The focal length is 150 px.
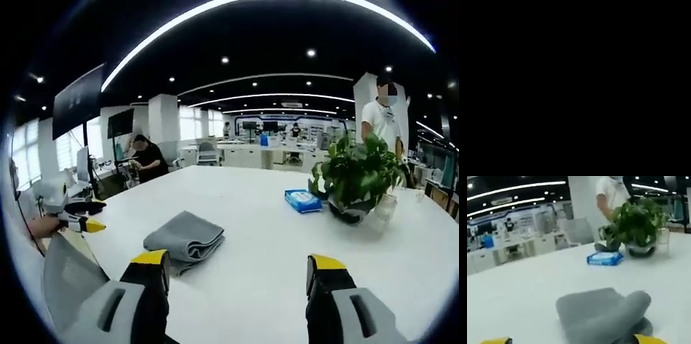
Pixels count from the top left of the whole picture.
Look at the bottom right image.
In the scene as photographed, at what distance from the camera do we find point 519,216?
18.176 ft

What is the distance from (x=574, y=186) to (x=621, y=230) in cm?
398.0

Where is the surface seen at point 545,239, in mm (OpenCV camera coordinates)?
(-651, -409, 2936)

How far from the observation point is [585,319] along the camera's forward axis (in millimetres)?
290

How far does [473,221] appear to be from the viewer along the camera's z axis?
4846 millimetres

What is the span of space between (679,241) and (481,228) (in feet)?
19.91

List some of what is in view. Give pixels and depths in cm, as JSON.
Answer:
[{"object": "towel", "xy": [600, 319], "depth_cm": 27.4}, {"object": "white table", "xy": [513, 300], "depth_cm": 49.1}]

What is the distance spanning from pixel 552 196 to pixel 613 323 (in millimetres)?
6373

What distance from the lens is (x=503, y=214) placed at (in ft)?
17.65

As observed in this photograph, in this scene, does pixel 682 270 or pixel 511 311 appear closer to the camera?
pixel 511 311

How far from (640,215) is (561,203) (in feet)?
18.73

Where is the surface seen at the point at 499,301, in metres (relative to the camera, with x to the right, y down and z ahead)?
(-0.292, 0.148, 0.493)

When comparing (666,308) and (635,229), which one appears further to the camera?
(635,229)

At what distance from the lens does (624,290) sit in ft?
1.52

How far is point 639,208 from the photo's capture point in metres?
0.70

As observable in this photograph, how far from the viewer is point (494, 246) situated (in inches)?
114.40

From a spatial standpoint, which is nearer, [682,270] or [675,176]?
[682,270]

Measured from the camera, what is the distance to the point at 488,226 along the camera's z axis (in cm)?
505.7
